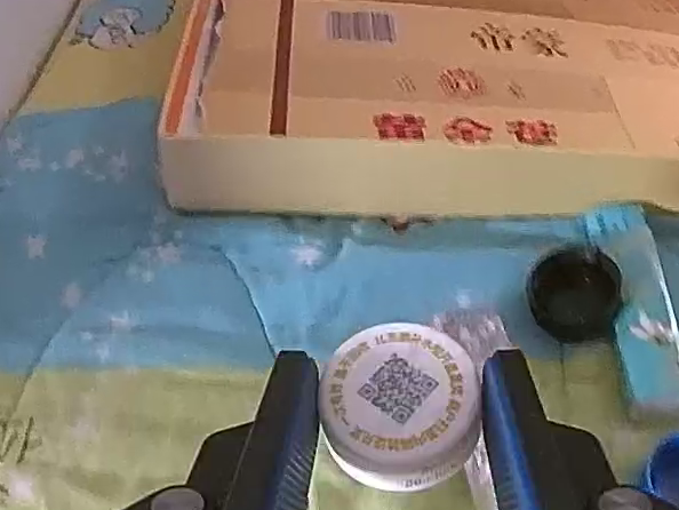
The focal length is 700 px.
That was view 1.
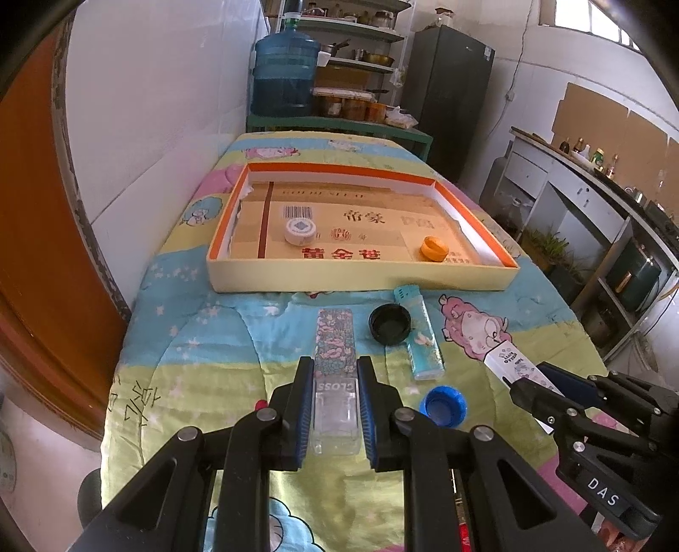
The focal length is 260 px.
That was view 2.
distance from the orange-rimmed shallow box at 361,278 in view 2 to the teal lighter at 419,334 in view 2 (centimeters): 6
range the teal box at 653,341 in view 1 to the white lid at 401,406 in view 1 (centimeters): 12
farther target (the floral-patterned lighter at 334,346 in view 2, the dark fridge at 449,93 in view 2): dark fridge
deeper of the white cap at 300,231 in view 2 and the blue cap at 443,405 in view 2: white cap
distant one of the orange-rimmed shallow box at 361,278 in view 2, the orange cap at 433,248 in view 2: orange cap
